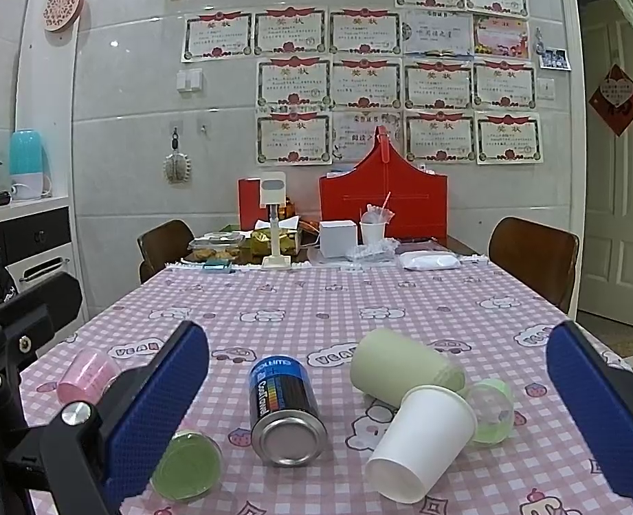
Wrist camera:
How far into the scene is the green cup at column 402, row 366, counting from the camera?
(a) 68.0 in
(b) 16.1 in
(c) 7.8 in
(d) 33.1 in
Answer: b
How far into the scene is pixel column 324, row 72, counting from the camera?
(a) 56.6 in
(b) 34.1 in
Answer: a
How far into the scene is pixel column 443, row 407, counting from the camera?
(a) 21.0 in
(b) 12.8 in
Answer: b
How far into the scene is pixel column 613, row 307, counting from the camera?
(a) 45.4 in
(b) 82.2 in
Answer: b
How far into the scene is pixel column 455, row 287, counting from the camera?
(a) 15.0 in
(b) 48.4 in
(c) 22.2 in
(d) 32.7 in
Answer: d
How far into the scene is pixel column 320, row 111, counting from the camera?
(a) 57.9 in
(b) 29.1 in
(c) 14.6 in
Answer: a
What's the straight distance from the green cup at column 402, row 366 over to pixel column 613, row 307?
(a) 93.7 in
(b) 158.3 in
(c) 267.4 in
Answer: a
